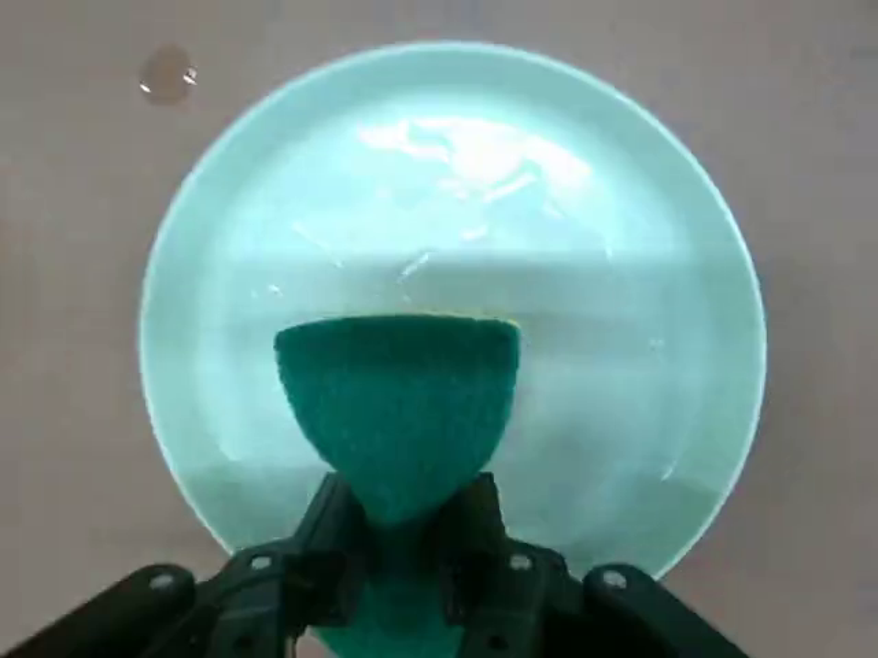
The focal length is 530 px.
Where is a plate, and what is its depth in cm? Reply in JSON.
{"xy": [468, 178], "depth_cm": 15.8}
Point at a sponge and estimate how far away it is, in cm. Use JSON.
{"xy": [401, 398], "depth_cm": 12.2}
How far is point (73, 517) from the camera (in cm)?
19.9
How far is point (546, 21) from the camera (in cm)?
15.2
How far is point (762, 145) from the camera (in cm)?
15.3
